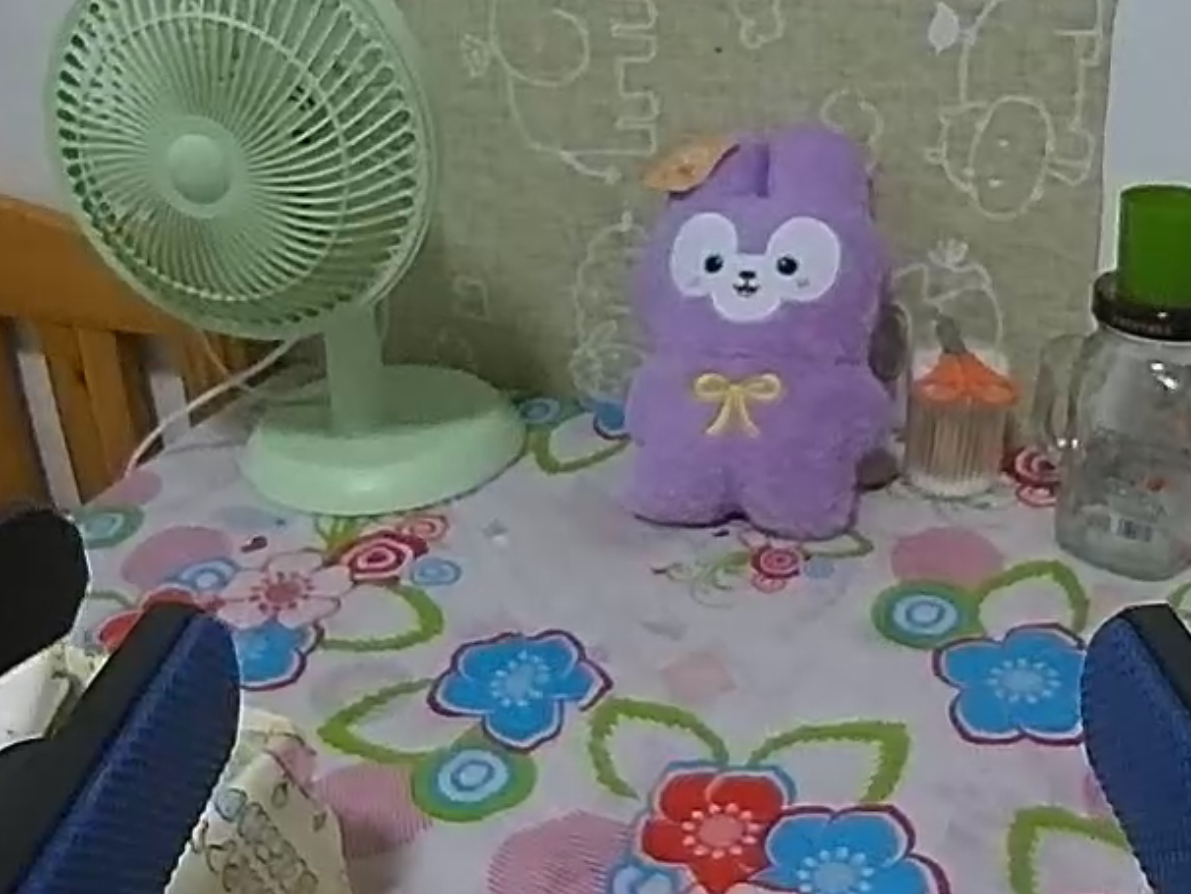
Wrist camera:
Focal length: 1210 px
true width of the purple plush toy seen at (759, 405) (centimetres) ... 12.1
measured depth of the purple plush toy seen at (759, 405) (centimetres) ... 60.8
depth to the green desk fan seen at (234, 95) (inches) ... 21.2
